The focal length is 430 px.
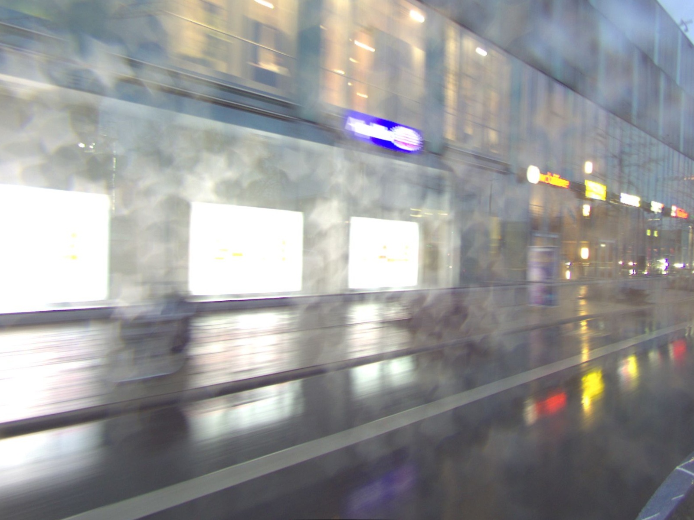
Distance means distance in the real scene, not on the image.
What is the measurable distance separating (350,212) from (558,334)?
6433 millimetres

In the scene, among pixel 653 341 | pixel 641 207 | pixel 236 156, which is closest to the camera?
pixel 653 341

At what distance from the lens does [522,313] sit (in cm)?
1120

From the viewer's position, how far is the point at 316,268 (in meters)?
24.2

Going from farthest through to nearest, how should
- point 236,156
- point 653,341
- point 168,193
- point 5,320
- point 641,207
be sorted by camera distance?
1. point 641,207
2. point 236,156
3. point 168,193
4. point 653,341
5. point 5,320

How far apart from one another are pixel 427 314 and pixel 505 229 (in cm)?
1006

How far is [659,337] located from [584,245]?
14.8 metres

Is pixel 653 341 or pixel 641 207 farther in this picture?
pixel 641 207

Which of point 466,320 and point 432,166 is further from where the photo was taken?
point 432,166

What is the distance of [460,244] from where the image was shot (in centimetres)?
1523

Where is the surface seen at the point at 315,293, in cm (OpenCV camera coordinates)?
(-82, 86, 1139)

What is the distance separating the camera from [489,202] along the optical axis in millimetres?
16030

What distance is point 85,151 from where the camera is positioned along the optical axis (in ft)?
26.0

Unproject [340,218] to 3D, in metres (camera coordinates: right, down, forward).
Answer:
(-0.19, -1.11, 11.99)

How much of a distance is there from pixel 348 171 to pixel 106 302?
676cm

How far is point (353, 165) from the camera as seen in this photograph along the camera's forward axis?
12026 millimetres

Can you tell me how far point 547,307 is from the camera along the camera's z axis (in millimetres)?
11210

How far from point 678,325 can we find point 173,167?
38.1 feet

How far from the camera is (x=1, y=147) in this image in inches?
320

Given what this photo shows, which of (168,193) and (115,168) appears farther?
(168,193)

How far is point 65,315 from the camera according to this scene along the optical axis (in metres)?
7.83

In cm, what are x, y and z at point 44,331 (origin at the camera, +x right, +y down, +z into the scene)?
(-500, 113, 709)

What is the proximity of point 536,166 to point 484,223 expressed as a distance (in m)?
3.98
